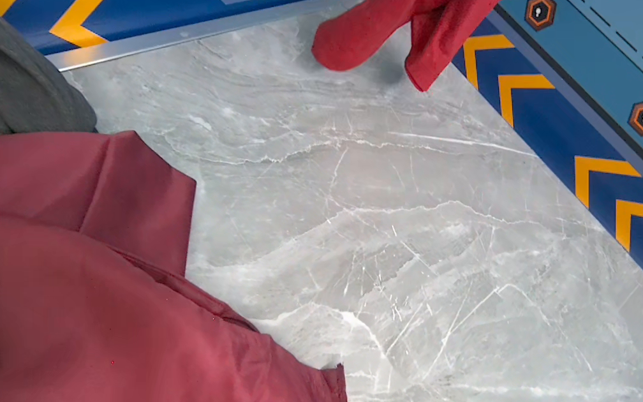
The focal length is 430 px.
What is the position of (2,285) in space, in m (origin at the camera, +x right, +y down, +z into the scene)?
(-0.161, 0.041, 0.244)

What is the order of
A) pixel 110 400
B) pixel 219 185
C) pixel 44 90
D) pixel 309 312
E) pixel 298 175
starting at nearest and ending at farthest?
pixel 110 400
pixel 44 90
pixel 309 312
pixel 219 185
pixel 298 175

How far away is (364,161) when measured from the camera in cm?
48.0

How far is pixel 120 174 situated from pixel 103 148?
2.0 cm

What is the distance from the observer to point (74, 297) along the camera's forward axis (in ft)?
0.846

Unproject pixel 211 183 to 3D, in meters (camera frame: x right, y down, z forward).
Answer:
(-0.098, -0.014, 0.416)

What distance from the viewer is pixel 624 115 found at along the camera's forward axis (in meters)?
0.529

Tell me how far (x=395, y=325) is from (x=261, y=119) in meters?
0.244

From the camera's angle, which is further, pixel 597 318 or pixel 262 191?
pixel 597 318

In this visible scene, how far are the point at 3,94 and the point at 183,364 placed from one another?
20.6cm

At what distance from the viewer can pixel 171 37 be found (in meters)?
0.506

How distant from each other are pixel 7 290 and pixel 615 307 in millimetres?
568

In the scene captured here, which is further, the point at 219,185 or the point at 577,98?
the point at 577,98

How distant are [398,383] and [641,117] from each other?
1.511ft

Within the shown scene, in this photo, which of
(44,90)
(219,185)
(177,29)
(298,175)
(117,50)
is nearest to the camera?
(44,90)

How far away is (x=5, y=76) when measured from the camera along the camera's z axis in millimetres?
320

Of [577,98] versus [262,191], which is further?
[577,98]

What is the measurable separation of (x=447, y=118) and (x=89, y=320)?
455mm

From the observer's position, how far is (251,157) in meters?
0.444

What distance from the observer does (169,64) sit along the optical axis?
477 mm

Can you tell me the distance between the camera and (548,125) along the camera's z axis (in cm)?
61.7

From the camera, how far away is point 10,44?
31.9 centimetres

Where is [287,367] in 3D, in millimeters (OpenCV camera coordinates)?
(-23, 114, 315)
